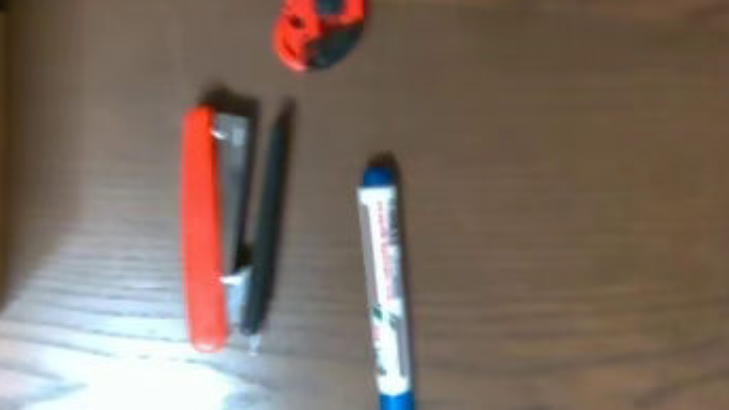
Question: How far off is the spot at (x=161, y=100) from whoever took this picture, in m? Just the number.
Answer: 0.298

Question: what depth is the spot at (x=683, y=121) at
(Unit: m) Just the number.
Answer: 0.311

Question: How far would I have to move to get from the spot at (x=660, y=89) to the spot at (x=668, y=119) in a straight line, in m? Just the number.
Answer: 0.014

Question: Need depth of the spot at (x=121, y=13) from the camera. (Unit: m) Just the number.
Answer: 0.293

Question: So how far away from us is the spot at (x=668, y=119) in this picture, in m? Just the number.
Answer: 0.311

